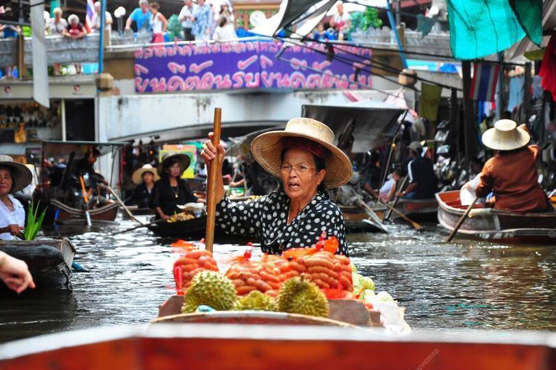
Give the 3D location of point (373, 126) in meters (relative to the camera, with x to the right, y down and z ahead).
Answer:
(1.80, -1.10, 17.48)

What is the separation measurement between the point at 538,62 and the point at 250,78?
11.9 meters

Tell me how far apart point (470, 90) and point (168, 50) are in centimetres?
1146

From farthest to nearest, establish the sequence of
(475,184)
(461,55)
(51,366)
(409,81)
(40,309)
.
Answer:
1. (409,81)
2. (475,184)
3. (461,55)
4. (40,309)
5. (51,366)

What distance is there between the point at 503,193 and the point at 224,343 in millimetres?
10376

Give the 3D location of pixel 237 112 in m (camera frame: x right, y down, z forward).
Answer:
(-1.13, -2.03, 25.81)

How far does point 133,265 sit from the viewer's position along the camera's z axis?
10.9 m

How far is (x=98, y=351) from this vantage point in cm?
179

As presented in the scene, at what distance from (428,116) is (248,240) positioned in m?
7.25

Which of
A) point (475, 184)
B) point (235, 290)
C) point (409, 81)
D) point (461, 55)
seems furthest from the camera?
point (409, 81)

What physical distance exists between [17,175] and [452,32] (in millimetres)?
5077

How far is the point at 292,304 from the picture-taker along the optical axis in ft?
10.1

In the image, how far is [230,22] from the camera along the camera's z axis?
86.2ft

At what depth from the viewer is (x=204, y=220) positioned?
13.0 metres

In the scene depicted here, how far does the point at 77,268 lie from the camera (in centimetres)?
986

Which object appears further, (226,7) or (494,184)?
(226,7)

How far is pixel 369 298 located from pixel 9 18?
2194 centimetres

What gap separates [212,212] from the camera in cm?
414

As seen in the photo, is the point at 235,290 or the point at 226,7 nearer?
the point at 235,290

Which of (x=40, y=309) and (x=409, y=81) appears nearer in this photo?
(x=40, y=309)

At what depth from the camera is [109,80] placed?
25.6m

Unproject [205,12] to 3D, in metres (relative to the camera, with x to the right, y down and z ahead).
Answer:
(-2.03, -4.83, 25.99)

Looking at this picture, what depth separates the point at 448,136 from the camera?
60.5 ft
